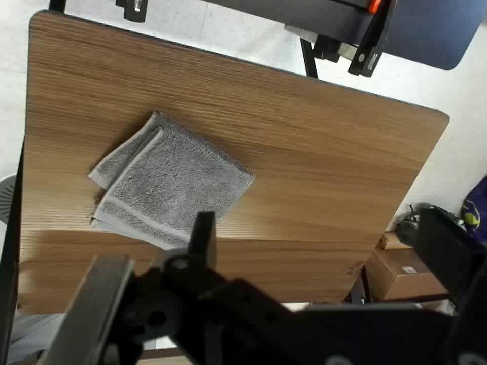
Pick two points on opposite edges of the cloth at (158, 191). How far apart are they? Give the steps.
Physical size ≈ 18.9 cm
Opposite edges: (119, 233), (206, 140)
Apparent size = √((206 − 119)² + (233 − 140)²) = 127 px
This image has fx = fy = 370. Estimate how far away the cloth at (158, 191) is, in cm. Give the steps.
Depth = focal length × physical size / apparent size = 370 × 18.9 / 127 = 55.1 cm
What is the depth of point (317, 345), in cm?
7.5
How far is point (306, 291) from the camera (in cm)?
76.4
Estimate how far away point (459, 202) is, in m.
2.037
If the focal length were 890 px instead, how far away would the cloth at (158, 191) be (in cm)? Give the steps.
Depth = focal length × physical size / apparent size = 890 × 18.9 / 127 = 132.4 cm
